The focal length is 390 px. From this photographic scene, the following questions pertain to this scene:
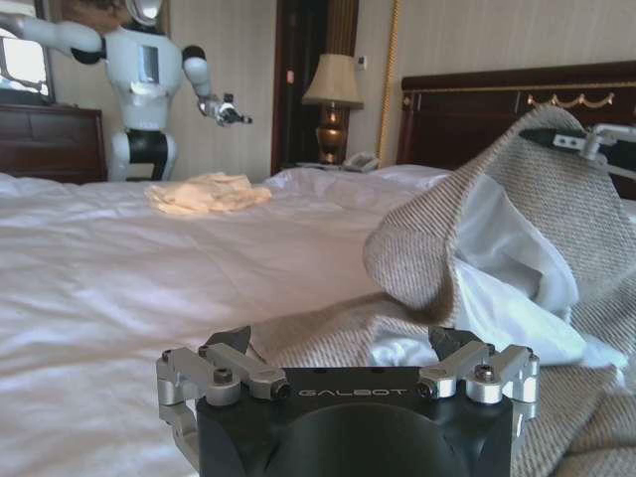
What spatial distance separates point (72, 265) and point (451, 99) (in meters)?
2.055

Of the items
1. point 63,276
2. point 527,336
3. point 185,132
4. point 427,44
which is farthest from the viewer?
point 185,132

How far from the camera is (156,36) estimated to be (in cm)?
154.6

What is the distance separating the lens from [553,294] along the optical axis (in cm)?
47.5

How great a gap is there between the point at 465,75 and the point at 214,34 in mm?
2303

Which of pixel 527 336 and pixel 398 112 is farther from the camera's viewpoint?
pixel 398 112

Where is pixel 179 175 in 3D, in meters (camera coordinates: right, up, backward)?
(-1.260, 0.616, -3.506)

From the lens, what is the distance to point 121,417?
1.146 feet

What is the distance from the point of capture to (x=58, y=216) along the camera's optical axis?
3.180 ft

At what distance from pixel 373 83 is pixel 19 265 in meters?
2.503

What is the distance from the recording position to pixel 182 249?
77.4cm

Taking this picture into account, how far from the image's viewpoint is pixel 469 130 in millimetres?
2087

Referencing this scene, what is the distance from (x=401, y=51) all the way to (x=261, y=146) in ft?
5.953

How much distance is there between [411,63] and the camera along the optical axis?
240.2 cm

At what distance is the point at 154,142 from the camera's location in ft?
5.672

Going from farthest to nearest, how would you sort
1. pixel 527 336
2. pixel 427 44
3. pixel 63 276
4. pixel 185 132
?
1. pixel 185 132
2. pixel 427 44
3. pixel 63 276
4. pixel 527 336

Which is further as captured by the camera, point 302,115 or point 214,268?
point 302,115

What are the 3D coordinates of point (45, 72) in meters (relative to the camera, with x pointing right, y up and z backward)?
(-1.931, 1.210, -2.728)

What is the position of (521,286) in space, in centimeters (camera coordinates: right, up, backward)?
(25.6, -5.4, -49.5)

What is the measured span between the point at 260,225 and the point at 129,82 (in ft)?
3.165

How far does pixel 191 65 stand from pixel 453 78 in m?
1.364

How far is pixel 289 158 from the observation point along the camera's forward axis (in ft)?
12.874

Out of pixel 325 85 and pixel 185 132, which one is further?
pixel 185 132
